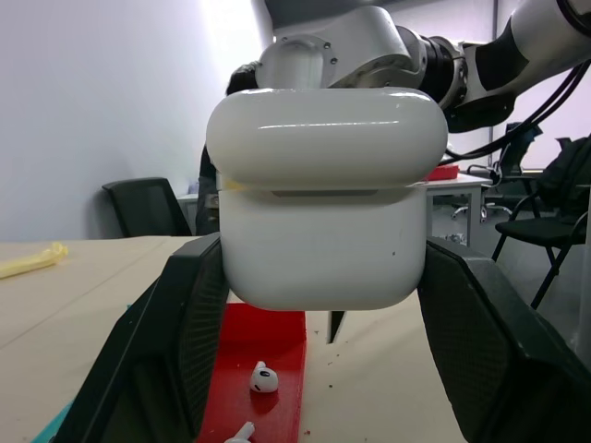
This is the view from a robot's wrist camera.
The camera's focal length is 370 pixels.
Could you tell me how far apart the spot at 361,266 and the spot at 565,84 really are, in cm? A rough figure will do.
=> Straight line: 35 centimetres.
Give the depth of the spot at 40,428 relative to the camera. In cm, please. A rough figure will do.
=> About 21 centimetres.
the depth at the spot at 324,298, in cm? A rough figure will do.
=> About 9 centimetres from the camera.
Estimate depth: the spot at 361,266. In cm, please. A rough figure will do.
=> About 8 centimetres.
